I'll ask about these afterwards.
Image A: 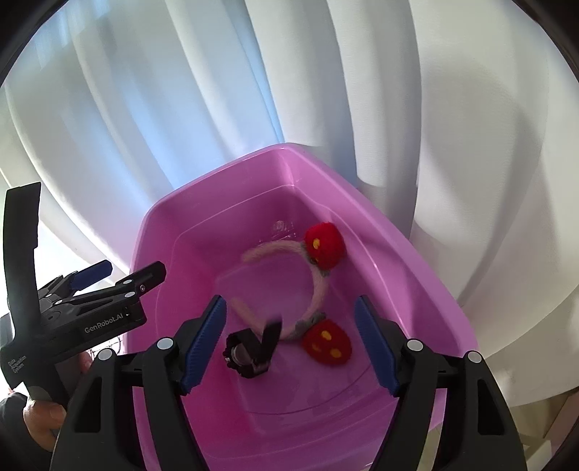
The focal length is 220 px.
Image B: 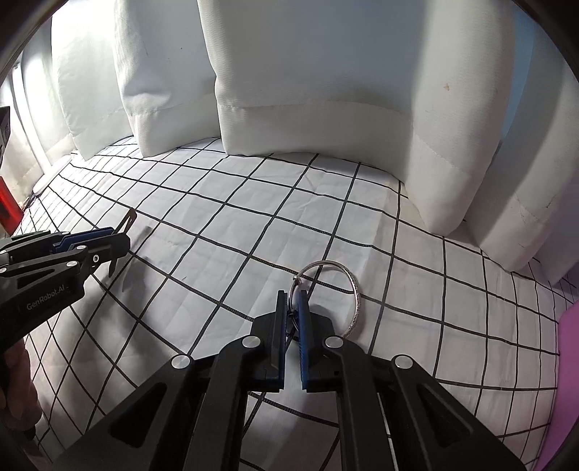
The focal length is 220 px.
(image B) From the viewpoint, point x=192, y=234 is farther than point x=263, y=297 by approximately 3.0 centimeters.
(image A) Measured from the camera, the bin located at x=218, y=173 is 30.8 centimeters away.
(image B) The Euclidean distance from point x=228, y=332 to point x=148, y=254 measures 9.2 centimeters.
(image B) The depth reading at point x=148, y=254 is 14.9 centimeters.
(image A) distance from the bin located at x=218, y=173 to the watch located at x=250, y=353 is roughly 25.2 centimeters
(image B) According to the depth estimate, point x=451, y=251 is 14.8 centimeters from the camera.
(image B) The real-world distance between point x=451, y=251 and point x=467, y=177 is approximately 6.3 centimeters.
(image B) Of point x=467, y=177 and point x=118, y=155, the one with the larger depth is point x=118, y=155.
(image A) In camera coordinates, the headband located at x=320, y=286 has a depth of 33.4 centimeters.
